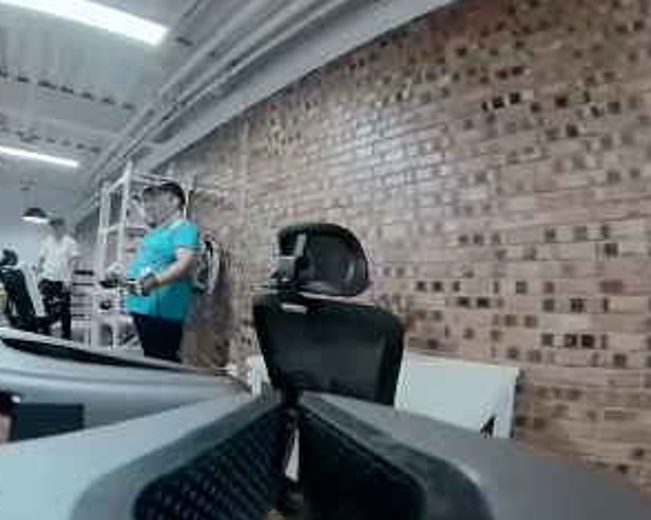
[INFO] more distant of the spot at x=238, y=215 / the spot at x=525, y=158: the spot at x=238, y=215
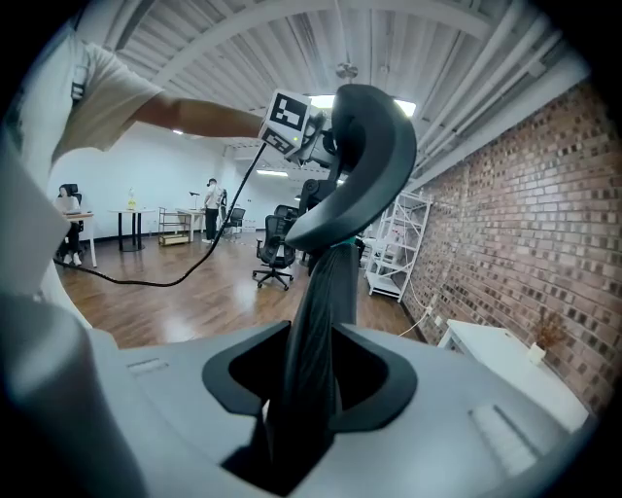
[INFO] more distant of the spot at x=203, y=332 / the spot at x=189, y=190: the spot at x=189, y=190
